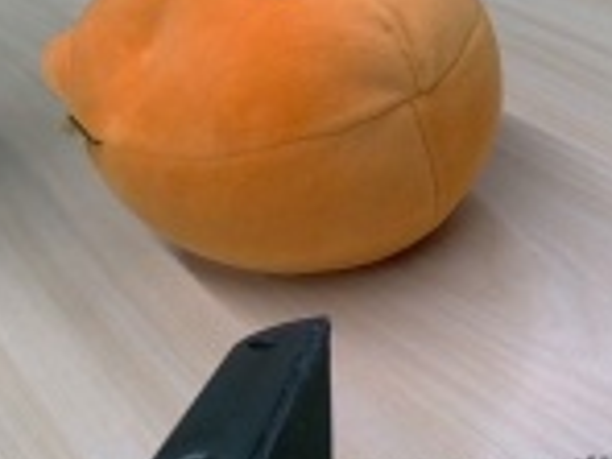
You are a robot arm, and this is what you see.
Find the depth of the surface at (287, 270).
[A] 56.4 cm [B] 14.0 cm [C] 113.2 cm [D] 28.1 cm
[D]
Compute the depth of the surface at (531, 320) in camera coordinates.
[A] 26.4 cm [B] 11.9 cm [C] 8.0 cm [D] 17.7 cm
[A]
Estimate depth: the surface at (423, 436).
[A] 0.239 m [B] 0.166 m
[A]
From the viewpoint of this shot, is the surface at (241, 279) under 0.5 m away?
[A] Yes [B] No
[A]
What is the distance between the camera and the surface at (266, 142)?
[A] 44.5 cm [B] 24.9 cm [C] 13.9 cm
[B]
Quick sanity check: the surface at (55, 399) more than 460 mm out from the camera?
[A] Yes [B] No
[B]
